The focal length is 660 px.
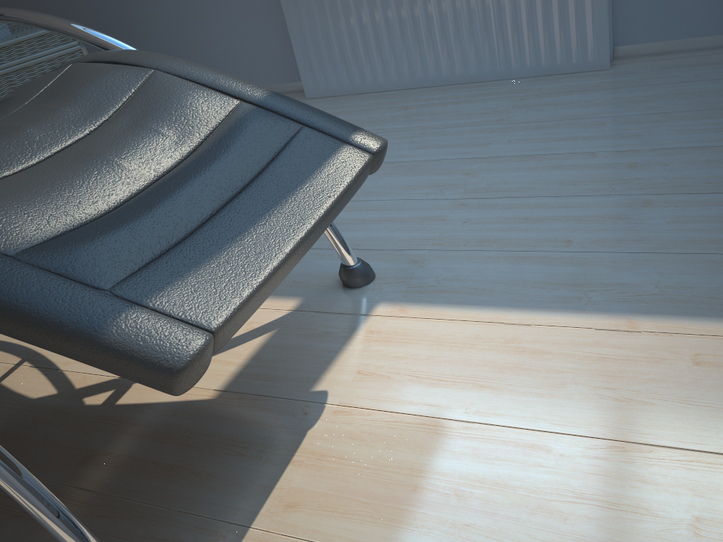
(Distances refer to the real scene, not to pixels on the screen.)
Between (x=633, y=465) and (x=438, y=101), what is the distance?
173 cm

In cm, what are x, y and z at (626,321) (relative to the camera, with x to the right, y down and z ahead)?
(45, 9, 112)

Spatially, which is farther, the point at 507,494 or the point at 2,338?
the point at 2,338

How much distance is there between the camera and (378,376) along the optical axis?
3.75 feet

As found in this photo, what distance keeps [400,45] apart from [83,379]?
68.0 inches

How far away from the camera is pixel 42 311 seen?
27.7 inches

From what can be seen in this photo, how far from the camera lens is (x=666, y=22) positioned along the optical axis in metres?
2.22

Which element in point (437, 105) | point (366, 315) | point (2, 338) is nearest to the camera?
point (366, 315)

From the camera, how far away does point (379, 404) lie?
42.6 inches

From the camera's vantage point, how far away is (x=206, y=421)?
1.14m

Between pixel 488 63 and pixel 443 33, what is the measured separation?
7.7 inches

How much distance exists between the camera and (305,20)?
2.59m

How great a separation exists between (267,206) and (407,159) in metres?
1.08

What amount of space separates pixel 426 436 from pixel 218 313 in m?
0.41

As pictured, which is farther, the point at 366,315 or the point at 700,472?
the point at 366,315

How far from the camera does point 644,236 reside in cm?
133

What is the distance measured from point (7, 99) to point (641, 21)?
1.98m

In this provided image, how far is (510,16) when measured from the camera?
2.29 metres

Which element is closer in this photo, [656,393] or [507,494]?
[507,494]

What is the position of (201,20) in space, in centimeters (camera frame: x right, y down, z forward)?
(-70, -109, 291)

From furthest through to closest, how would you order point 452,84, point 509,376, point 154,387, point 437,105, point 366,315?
1. point 452,84
2. point 437,105
3. point 366,315
4. point 509,376
5. point 154,387

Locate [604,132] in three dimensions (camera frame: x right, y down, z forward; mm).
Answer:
(666, -379, 1815)

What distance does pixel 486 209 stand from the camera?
1.58 m
